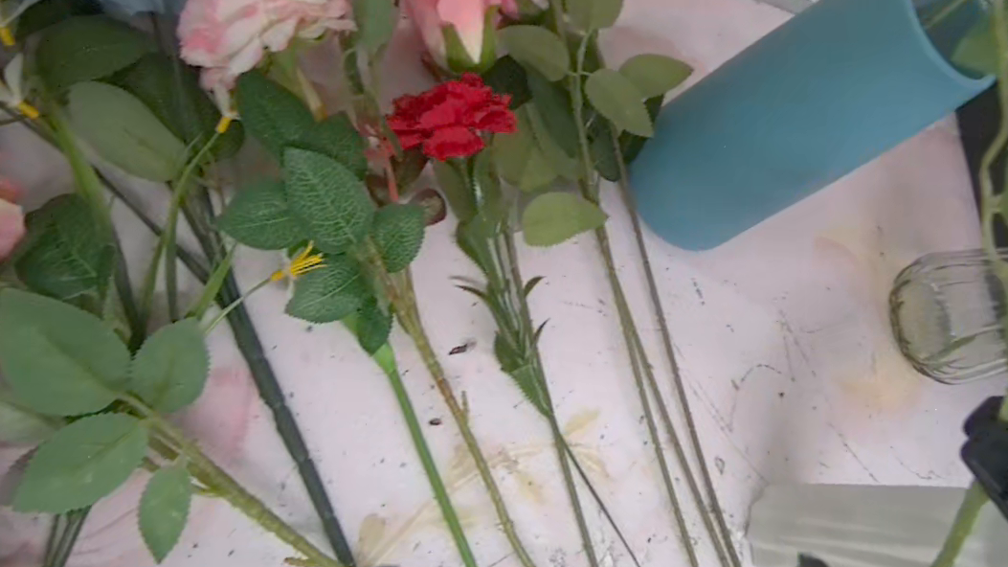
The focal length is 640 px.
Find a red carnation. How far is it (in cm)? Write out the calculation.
Pixel: (443, 122)
Edge pixels: (399, 139), (509, 100)
Size in the image = √((509 − 399)² + (139 − 100)²) = 117 px
Physical size ≈ 6.0 cm
Distance = focal length × physical size / size in the image = 640 × 6.0 / 117 = 32.8 cm
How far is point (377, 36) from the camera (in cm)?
31.4
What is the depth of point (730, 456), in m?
0.433
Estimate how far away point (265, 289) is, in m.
0.318
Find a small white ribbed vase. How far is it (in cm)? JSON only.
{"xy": [871, 532], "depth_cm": 34.3}
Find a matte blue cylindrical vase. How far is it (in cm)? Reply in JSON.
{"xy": [845, 81], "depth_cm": 30.4}
